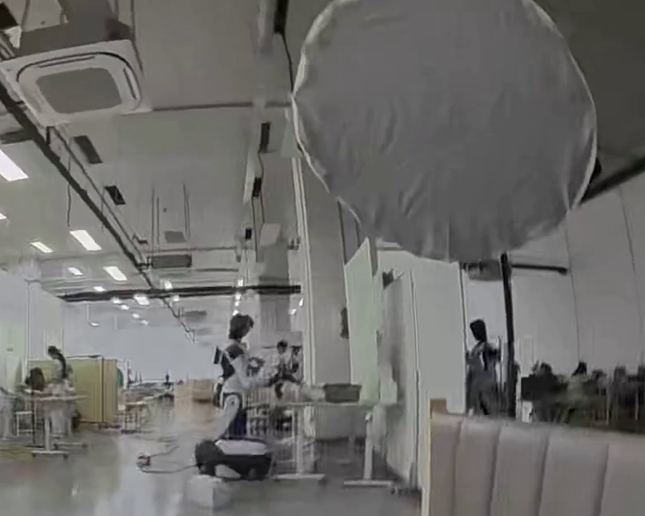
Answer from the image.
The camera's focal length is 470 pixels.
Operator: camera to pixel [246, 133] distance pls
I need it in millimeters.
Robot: 7906
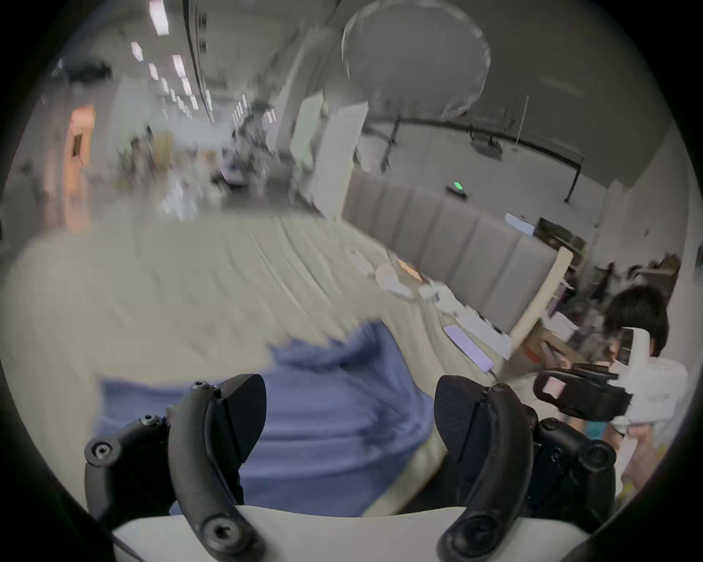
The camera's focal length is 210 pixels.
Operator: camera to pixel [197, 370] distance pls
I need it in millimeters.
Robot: 255
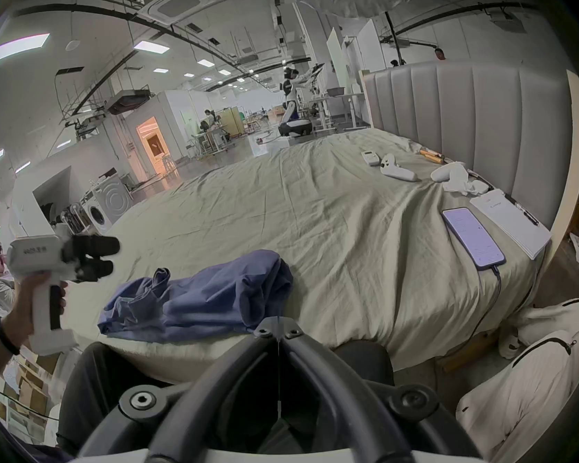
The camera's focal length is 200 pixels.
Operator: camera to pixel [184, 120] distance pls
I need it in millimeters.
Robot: 5912
